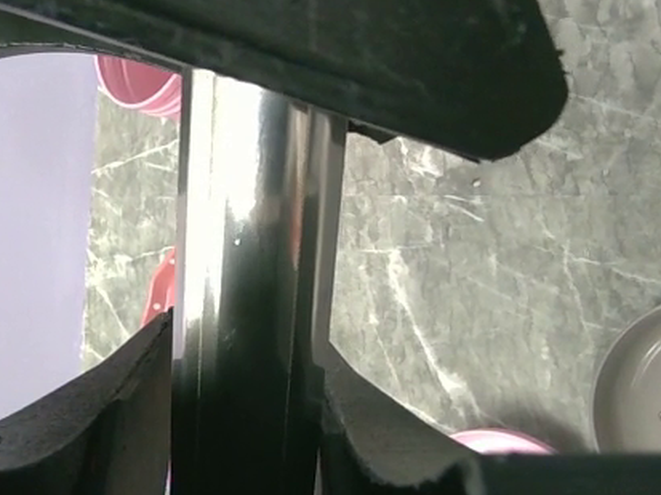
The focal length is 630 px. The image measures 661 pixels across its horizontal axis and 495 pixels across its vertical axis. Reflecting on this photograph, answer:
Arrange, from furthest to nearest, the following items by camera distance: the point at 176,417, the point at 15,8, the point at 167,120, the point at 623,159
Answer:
the point at 167,120 > the point at 623,159 > the point at 176,417 > the point at 15,8

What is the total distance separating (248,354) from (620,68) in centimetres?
32.1

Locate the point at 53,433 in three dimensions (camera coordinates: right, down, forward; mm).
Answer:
(-35, 23, 75)

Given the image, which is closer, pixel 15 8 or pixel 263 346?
pixel 15 8

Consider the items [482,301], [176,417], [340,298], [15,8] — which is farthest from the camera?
[340,298]

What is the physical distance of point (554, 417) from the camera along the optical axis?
353 mm

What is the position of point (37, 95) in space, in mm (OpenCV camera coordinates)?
(-303, -158, 621)

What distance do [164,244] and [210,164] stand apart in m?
0.517

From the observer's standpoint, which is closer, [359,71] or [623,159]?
[359,71]

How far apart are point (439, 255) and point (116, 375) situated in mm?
317

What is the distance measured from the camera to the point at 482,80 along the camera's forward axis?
7.5 cm

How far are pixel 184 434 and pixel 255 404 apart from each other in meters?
0.014

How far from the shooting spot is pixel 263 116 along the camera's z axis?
80mm

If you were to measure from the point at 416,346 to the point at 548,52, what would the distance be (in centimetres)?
34.4

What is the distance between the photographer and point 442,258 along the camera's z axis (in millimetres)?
399

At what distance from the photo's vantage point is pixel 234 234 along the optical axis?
82 mm

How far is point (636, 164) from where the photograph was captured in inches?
13.16

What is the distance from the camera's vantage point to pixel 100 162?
0.658 metres

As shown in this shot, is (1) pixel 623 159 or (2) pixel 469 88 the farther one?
(1) pixel 623 159

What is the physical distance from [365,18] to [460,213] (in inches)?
13.06

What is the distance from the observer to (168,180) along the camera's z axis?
58.0 cm

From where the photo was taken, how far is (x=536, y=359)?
0.360 m

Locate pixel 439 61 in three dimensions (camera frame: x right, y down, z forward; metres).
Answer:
(0.012, -0.021, 0.073)
